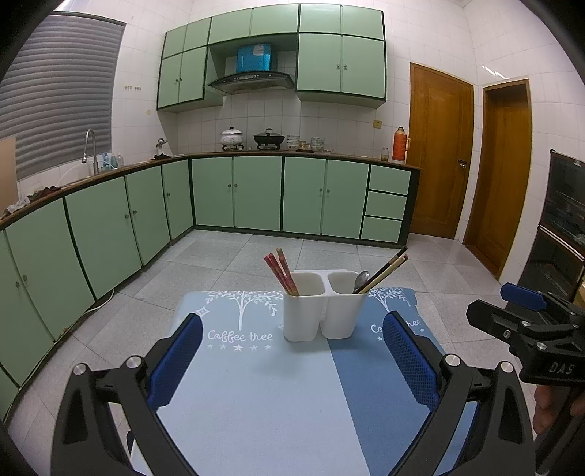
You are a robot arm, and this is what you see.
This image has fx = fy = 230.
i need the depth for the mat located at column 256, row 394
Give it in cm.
30.2 cm.
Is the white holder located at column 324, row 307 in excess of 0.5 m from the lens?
No.
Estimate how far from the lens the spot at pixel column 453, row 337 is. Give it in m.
0.980 m.
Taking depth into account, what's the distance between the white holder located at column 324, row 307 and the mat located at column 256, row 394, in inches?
7.5 in.
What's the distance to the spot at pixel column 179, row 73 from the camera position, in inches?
61.8 in.
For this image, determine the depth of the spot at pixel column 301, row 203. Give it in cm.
194.1 cm.
